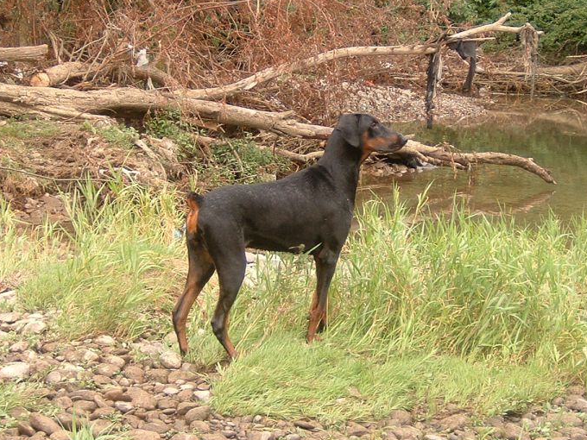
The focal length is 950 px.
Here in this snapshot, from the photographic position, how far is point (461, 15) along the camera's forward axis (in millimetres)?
22368

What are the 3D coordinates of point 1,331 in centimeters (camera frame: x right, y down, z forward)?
(-160, 61, 522)

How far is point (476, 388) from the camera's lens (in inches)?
200

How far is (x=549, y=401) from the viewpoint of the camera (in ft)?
17.1

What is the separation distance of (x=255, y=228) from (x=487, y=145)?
424 inches

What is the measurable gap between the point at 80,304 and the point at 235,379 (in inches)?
49.0

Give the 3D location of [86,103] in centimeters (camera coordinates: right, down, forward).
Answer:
(-236, -134, 1087)

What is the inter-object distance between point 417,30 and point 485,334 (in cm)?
1152

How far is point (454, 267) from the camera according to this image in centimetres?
585

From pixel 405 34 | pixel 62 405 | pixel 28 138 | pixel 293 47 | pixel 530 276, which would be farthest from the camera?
pixel 405 34

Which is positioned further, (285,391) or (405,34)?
(405,34)

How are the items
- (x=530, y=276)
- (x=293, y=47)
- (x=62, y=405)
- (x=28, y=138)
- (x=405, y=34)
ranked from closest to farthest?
(x=62, y=405) < (x=530, y=276) < (x=28, y=138) < (x=293, y=47) < (x=405, y=34)

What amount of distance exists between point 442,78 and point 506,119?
2168 millimetres

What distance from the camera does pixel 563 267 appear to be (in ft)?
21.2

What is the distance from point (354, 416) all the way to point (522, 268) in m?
1.77

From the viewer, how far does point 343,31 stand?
13.5 meters

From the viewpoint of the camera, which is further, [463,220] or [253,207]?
[463,220]

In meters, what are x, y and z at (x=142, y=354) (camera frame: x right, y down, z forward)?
(-0.83, 0.74, 5.22)

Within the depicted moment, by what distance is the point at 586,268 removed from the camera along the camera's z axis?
7.30m

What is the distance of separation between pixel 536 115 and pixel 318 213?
14732 mm

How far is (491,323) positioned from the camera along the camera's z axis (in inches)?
226

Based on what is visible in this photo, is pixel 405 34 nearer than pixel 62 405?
No

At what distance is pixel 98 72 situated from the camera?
39.6 ft
